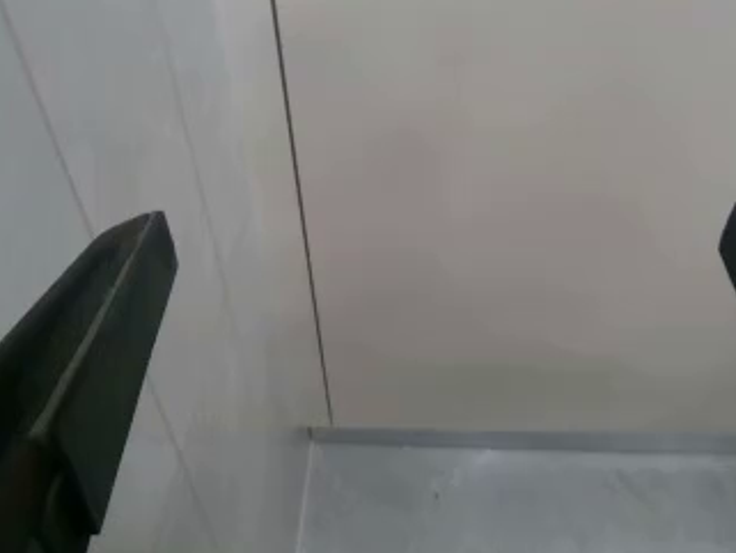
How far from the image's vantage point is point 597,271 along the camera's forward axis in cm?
54.8

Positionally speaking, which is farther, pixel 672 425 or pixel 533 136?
pixel 672 425

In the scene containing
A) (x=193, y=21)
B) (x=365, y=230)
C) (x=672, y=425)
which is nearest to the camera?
(x=193, y=21)

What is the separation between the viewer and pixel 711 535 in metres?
0.748

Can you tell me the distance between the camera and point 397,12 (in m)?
0.398

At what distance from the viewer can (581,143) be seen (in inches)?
18.17

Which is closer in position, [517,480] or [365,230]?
[365,230]

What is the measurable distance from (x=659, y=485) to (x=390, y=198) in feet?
1.639

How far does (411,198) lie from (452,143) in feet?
0.168

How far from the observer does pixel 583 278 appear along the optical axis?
55.3 cm

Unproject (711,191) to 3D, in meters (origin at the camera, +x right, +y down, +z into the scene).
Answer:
(0.231, -0.057, 0.491)

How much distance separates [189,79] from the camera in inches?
15.16

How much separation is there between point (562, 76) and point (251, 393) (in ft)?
1.010

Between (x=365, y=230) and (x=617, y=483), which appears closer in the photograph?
(x=365, y=230)

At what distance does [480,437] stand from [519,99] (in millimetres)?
473

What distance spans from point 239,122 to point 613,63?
8.72 inches

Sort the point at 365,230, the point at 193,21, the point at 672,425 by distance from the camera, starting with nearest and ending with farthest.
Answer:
the point at 193,21
the point at 365,230
the point at 672,425

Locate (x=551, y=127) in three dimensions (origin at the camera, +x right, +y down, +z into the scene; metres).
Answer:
(0.113, -0.091, 0.453)

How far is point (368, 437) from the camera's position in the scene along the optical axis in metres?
0.817

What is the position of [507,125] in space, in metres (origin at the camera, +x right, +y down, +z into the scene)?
(0.085, -0.092, 0.451)

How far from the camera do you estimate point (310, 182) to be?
0.485m

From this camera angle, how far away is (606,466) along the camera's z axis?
80.6cm

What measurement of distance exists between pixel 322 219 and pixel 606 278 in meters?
0.218
